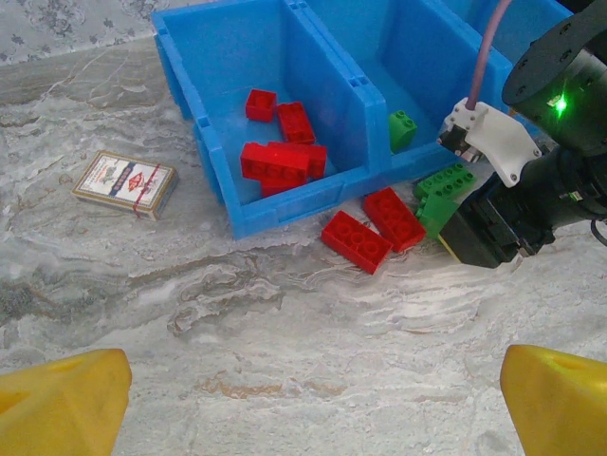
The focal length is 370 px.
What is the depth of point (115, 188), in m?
0.376
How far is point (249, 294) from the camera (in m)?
0.348
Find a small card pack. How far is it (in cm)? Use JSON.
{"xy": [125, 183], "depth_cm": 38.0}
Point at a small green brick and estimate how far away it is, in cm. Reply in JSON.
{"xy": [402, 128], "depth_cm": 42.9}
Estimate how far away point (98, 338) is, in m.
0.319
